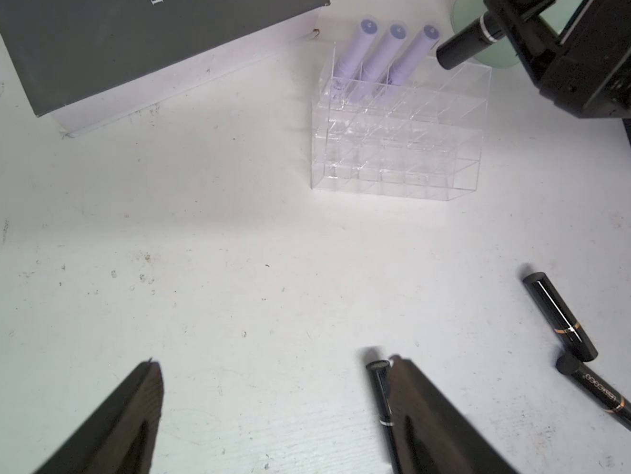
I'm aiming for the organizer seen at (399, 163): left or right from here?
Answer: Right.
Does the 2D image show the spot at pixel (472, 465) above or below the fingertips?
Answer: Below.
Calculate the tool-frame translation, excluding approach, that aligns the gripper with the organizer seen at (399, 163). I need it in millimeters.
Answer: Right by 124 millimeters and down by 33 millimeters.
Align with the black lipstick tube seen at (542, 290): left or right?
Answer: Right.
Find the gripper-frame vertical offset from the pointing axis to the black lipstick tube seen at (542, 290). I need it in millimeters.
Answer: Down by 125 millimeters.
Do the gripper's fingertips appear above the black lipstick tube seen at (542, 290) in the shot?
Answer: No.
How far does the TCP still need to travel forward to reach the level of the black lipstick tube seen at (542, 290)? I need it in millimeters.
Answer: About 169 millimeters.
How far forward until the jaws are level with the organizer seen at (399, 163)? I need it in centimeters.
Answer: About 24.1 centimeters.
